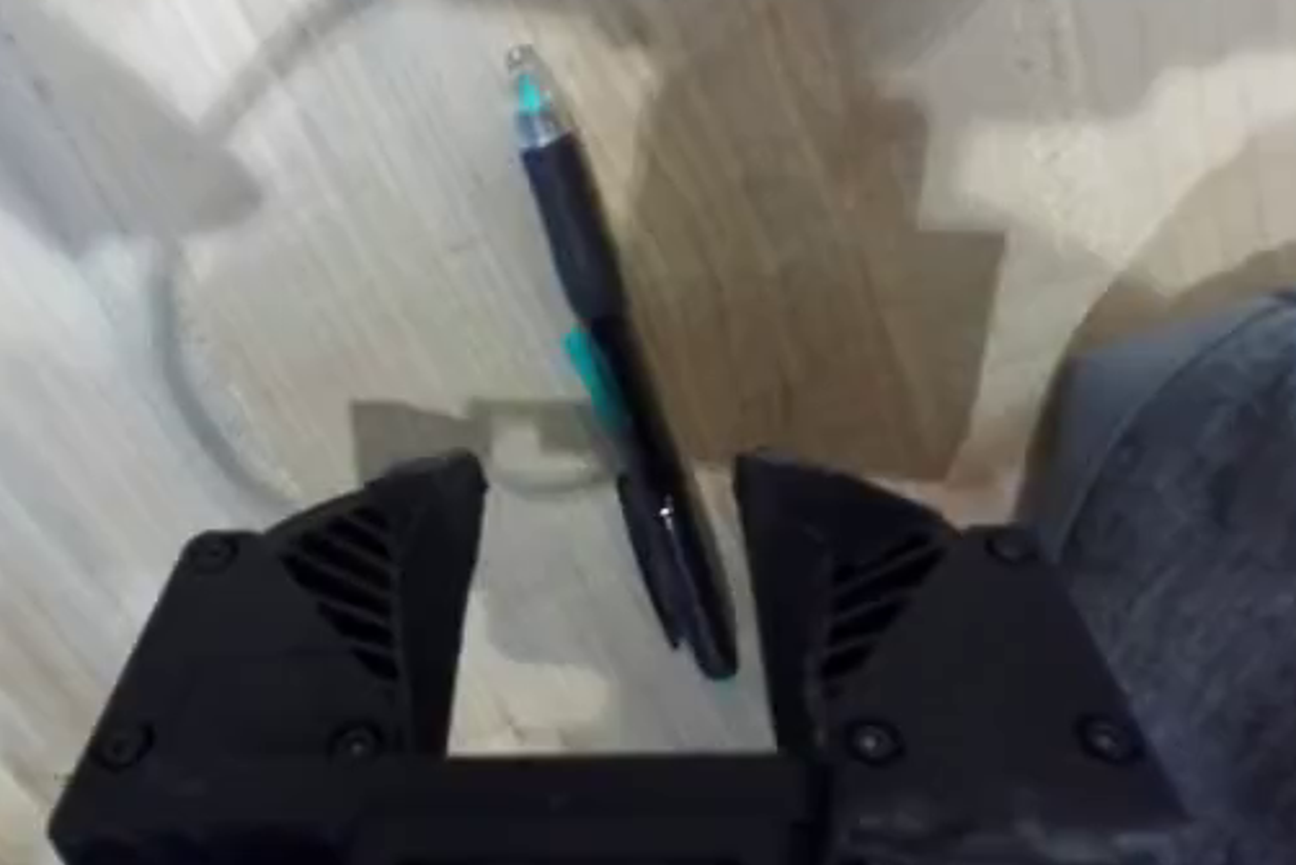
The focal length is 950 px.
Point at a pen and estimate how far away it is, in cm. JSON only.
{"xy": [675, 553], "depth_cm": 20.7}
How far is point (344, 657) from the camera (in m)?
0.124
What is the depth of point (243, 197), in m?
0.192
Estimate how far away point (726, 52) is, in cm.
16.9
